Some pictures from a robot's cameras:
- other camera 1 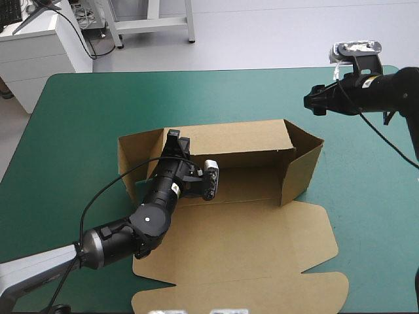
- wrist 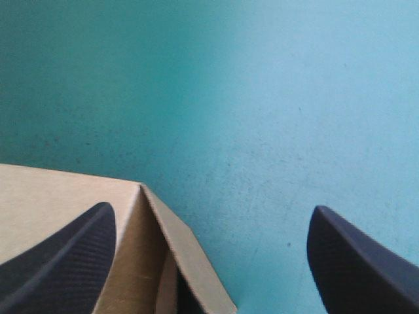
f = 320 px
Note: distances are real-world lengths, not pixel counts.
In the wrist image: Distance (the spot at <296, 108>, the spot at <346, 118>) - 62 mm
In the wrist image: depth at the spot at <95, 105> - 466 mm
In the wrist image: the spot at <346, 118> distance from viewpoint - 406 mm
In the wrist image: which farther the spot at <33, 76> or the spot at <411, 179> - the spot at <33, 76>
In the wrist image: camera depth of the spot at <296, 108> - 420 mm
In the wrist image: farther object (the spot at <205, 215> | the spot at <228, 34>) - the spot at <228, 34>
